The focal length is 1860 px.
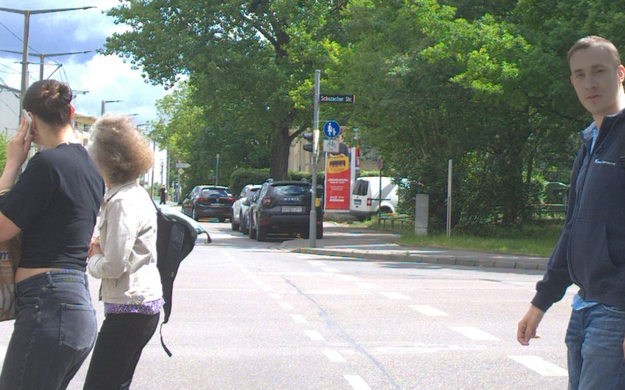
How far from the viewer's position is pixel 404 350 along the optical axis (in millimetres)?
15856

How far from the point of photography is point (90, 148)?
6.50 meters

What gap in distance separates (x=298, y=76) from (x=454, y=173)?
107 feet

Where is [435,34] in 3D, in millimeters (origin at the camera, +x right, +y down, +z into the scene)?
(3194, -4135, 48136)

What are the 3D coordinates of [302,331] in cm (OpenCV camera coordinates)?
(-10, 127, 1753)

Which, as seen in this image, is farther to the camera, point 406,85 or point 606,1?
point 406,85

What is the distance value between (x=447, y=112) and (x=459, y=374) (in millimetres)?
37131

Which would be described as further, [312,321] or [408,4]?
[408,4]

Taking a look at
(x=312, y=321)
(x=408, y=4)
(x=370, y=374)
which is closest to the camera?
(x=370, y=374)

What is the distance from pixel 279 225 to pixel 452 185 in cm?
544

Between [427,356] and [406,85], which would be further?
[406,85]

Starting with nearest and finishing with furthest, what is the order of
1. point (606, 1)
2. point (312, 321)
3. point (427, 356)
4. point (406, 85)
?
1. point (427, 356)
2. point (312, 321)
3. point (606, 1)
4. point (406, 85)

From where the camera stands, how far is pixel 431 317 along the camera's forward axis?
763 inches

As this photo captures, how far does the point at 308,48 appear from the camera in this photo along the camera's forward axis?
261 feet

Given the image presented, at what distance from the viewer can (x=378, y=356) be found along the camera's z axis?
49.8ft

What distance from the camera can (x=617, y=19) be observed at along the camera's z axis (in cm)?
4029

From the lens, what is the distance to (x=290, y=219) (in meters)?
50.0

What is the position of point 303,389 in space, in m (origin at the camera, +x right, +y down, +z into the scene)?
(-0.06, 1.31, 12.61)

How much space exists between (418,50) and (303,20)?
98.6 feet

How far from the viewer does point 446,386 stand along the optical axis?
1312 cm

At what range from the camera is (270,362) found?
14441 millimetres

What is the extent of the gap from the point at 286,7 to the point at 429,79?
35.5 m

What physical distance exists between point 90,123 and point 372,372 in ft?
25.3
